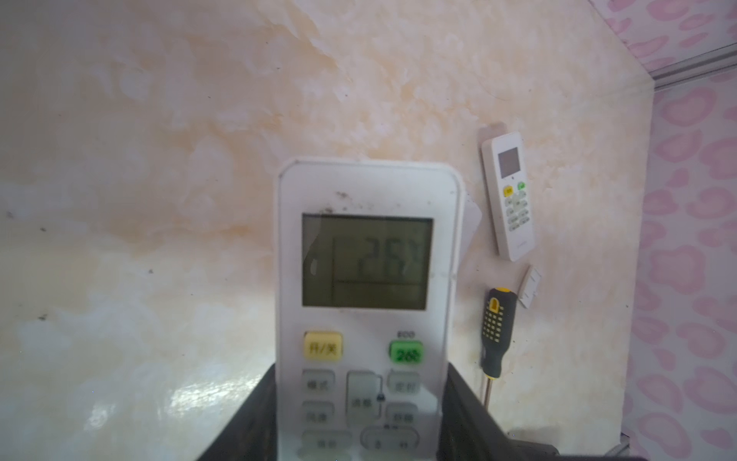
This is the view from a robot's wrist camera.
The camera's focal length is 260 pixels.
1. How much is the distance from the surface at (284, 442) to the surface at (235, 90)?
17.9 centimetres
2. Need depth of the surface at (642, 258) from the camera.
56.9 centimetres
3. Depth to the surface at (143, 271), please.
14.7 centimetres
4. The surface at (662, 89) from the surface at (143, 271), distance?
94.2 centimetres
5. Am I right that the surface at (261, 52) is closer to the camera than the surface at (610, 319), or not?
Yes
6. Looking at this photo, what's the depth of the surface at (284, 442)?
7.9 centimetres
